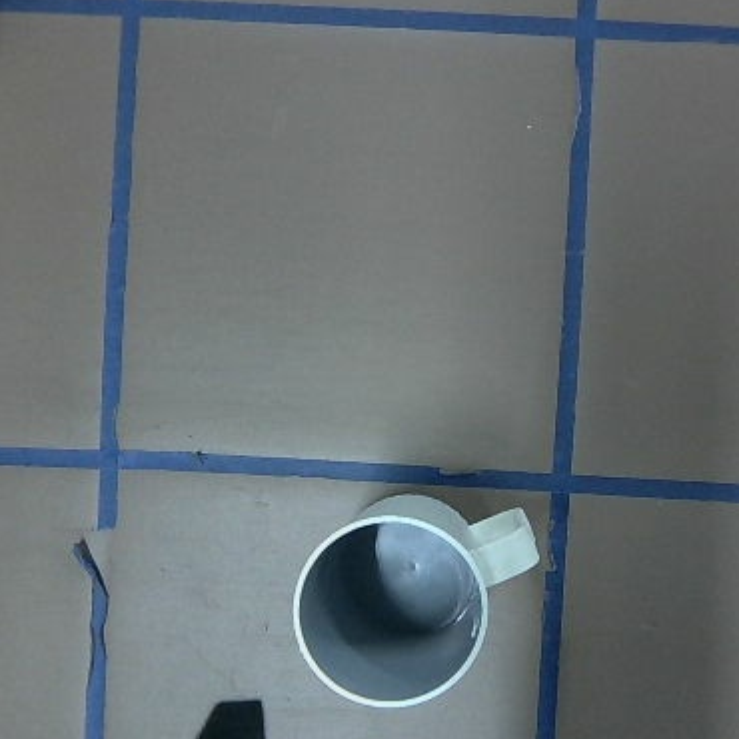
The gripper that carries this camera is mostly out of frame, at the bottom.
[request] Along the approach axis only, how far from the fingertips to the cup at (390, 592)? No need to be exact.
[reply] About 325 mm
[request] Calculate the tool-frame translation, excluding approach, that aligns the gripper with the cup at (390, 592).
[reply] 54 mm to the left; 84 mm down
